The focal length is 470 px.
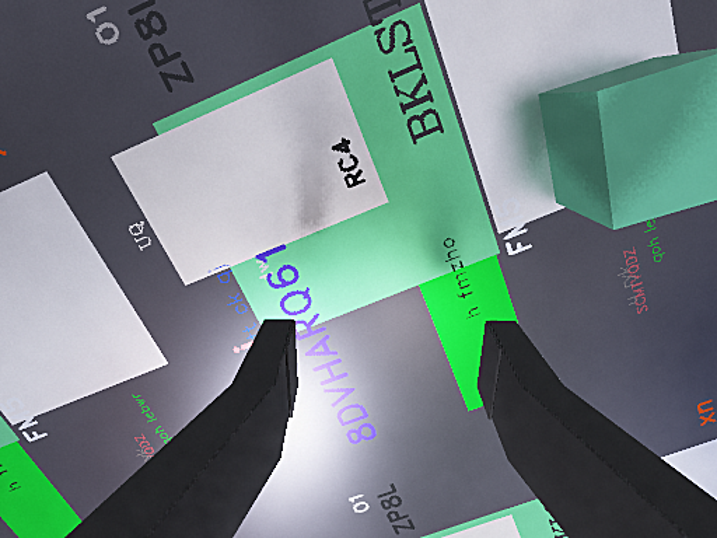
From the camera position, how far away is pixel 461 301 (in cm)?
18.6

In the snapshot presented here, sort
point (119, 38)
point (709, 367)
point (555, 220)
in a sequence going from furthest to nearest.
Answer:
point (709, 367)
point (555, 220)
point (119, 38)

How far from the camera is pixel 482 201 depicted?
173 millimetres

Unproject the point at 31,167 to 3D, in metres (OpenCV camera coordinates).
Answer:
(-0.114, -0.035, 0.164)

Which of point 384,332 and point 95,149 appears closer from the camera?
point 95,149

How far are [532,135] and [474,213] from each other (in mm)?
34

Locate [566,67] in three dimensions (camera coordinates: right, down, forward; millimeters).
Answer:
(70, -68, 159)

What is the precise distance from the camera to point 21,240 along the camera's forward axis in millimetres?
172

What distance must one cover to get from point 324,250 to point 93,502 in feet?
0.524

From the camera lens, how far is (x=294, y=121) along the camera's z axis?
0.161 m

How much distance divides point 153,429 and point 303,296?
0.090 metres

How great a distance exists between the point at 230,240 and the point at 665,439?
0.685 ft

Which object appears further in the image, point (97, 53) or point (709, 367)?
point (709, 367)

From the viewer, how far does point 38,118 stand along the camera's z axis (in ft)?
0.520

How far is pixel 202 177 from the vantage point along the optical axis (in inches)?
6.56

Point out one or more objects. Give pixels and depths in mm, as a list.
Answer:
- block [635, 139]: 128 mm

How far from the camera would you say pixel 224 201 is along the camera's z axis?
170mm

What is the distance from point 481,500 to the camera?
221 mm
